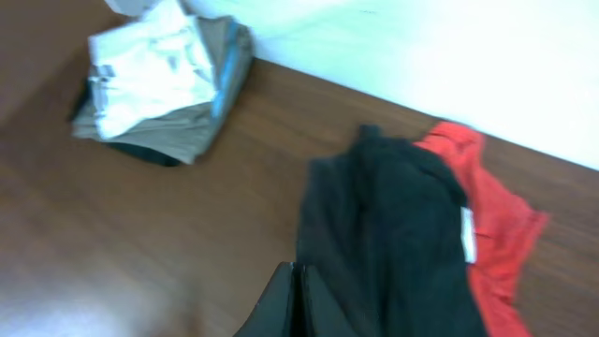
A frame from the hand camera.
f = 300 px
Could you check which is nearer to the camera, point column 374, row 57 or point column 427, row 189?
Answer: Point column 427, row 189
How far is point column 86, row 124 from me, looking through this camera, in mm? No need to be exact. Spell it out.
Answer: Five hundred forty millimetres
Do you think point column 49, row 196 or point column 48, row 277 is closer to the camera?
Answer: Point column 48, row 277
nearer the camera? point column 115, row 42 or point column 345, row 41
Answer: Point column 345, row 41
